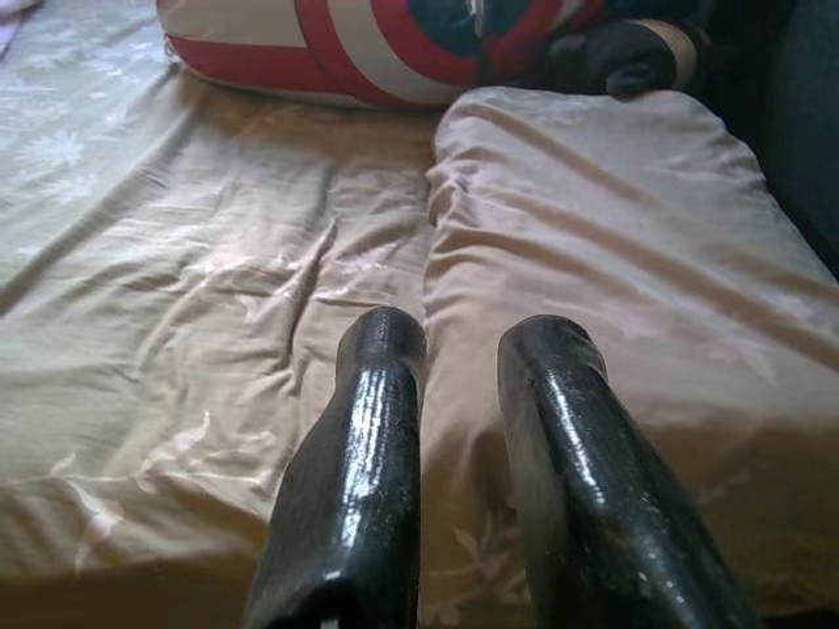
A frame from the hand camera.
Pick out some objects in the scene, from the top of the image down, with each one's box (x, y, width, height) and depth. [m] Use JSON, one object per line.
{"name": "black plush toy", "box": [534, 20, 195, 77], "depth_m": 0.719}
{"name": "beige pillow", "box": [422, 89, 417, 539], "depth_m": 0.509}

